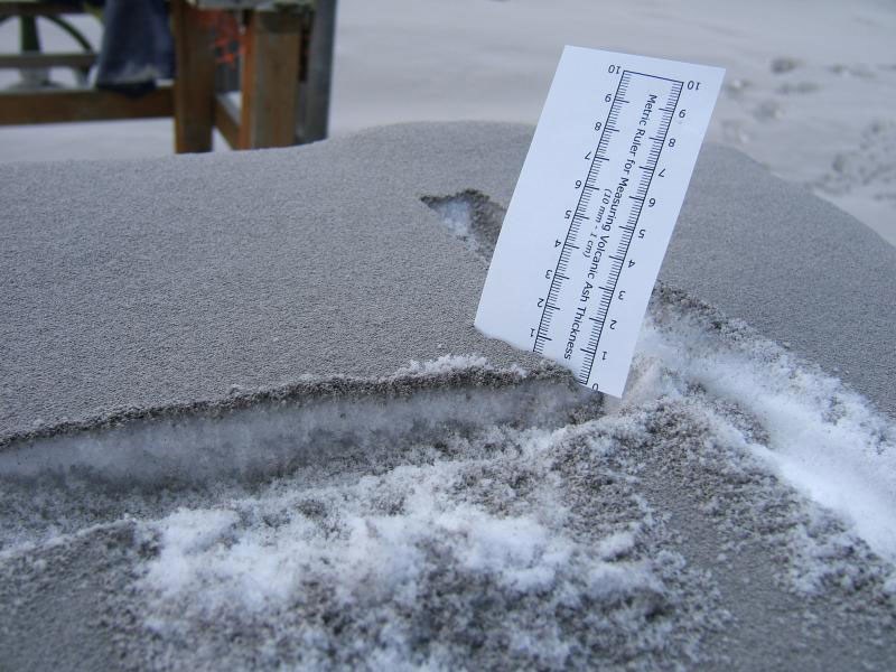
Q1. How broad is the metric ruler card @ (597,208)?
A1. Approximately 5.2 centimetres.

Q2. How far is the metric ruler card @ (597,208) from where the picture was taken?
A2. Approximately 38.0 centimetres.

